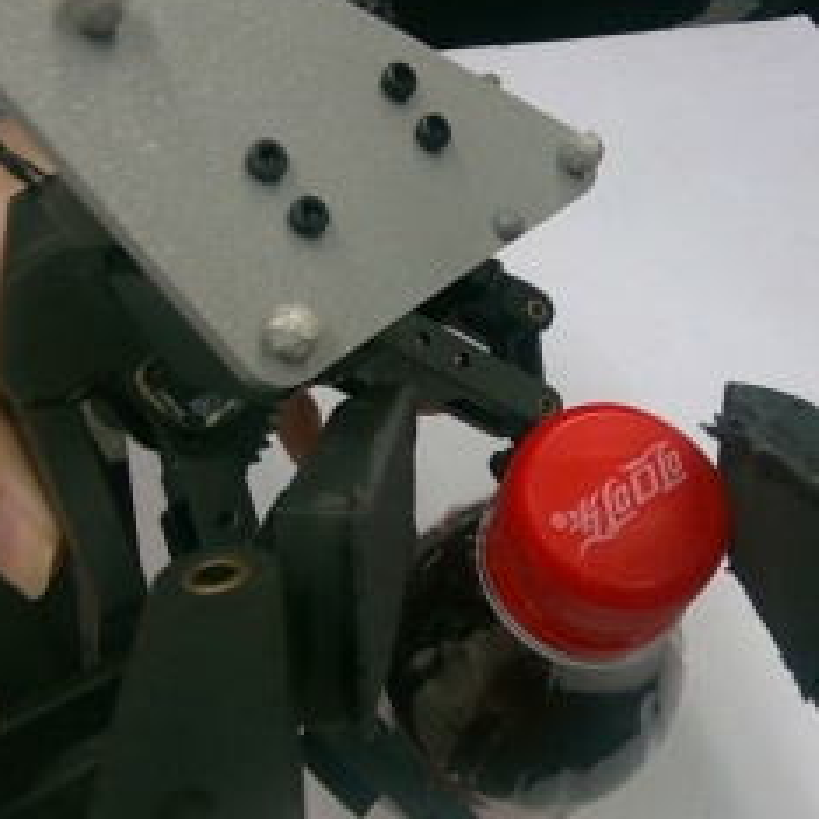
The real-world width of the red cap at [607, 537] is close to 1.2 inches.
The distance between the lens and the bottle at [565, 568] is 3.9 inches.
